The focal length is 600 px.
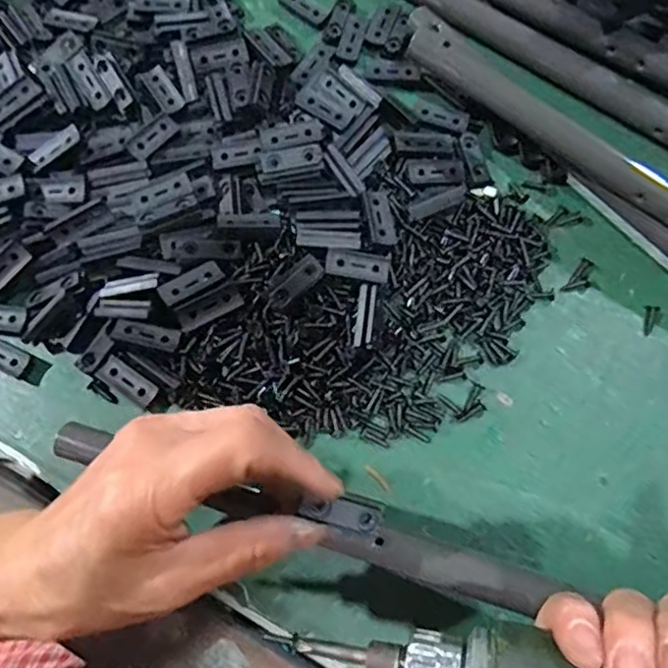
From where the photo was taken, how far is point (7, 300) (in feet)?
1.12

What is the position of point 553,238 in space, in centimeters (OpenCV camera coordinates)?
(12.7, -5.6, 34.8)

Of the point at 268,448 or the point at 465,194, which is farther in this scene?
the point at 465,194

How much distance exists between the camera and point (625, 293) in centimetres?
33.9

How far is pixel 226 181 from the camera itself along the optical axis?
354 millimetres

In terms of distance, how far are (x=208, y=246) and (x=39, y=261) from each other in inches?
3.81

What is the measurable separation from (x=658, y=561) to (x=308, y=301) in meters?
0.22

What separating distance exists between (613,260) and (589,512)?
14.2 cm

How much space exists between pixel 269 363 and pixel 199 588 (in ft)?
0.42

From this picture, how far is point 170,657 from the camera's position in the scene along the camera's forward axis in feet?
0.91

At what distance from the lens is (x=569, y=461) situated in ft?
1.02

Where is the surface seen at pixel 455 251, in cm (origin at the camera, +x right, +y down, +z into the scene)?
(6.9, -4.7, 34.2)

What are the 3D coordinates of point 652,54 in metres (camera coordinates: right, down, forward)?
(0.193, -0.169, 0.364)

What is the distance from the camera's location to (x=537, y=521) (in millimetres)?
300

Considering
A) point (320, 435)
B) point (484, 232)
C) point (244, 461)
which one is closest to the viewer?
point (244, 461)

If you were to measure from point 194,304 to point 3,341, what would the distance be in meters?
0.12

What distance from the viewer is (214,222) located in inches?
13.18

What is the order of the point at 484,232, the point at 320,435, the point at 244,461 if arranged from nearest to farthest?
the point at 244,461
the point at 320,435
the point at 484,232

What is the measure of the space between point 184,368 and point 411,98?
21.8cm

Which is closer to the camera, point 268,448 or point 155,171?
point 268,448

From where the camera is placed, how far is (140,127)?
14.25 inches

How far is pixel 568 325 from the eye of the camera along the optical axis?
13.09 inches

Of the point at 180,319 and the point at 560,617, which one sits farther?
the point at 180,319
